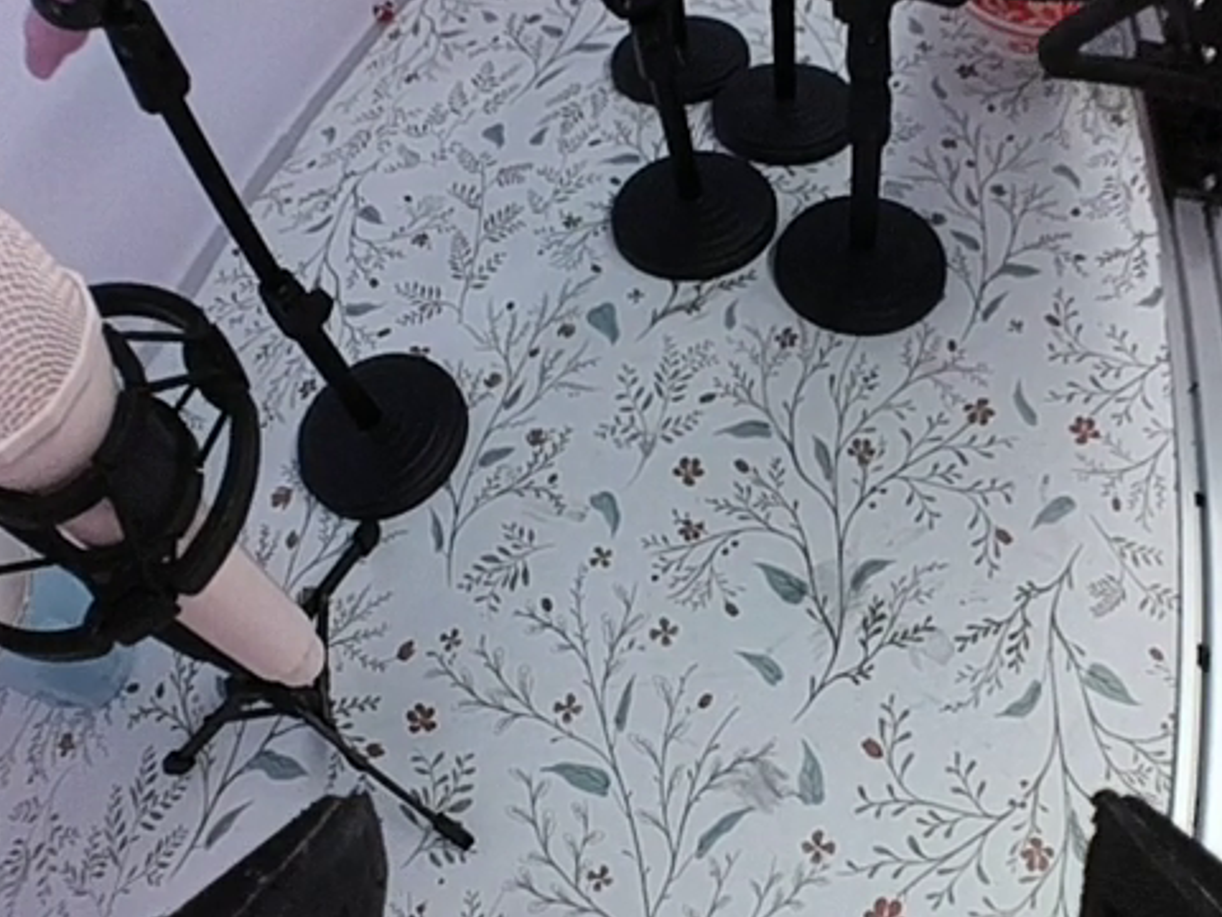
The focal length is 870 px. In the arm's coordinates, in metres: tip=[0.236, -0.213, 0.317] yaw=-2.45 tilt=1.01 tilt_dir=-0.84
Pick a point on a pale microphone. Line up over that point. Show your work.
Pale microphone: pixel (16, 378)
Spot straight below the gripper: (772, 893)
Offset right in the picture ≈ -0.133 m
Offset up in the picture ≈ 0.068 m
Picture right, in the arm's axes = (cos(yaw), sin(yaw)) = (cos(-2.45), sin(-2.45)) = (-0.770, -0.638)
Picture up, in the arm's axes = (-sin(yaw), cos(yaw)) = (0.638, -0.770)
Move = offset right × picture right + offset up × picture up = -0.133 × (-0.770, -0.638) + 0.068 × (0.638, -0.770) = (0.146, 0.032) m
New position = tip + move = (0.236, -0.213) + (0.146, 0.032) = (0.382, -0.181) m
Length of the move = √(0.146² + 0.032²) = 0.149 m
Lined up before the move (within 0.02 m)? 0.149 ≥ 0.02, so no
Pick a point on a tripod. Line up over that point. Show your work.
Tripod: pixel (385, 429)
Spot straight below the gripper: (772, 893)
Offset right in the picture ≈ -0.222 m
Offset up in the picture ≈ 0.248 m
Picture right, in the arm's axes = (cos(yaw), sin(yaw)) = (cos(-2.45), sin(-2.45)) = (-0.770, -0.638)
Picture up, in the arm's axes = (-sin(yaw), cos(yaw)) = (0.638, -0.770)
Move = offset right × picture right + offset up × picture up = -0.222 × (-0.770, -0.638) + 0.248 × (0.638, -0.770) = (0.329, -0.049) m
New position = tip + move = (0.236, -0.213) + (0.329, -0.049) = (0.565, -0.262) m
Length of the move = √(0.329² + (-0.049)²) = 0.333 m
Lined up before the move (within 0.02 m)? 0.333 ≥ 0.02, so no
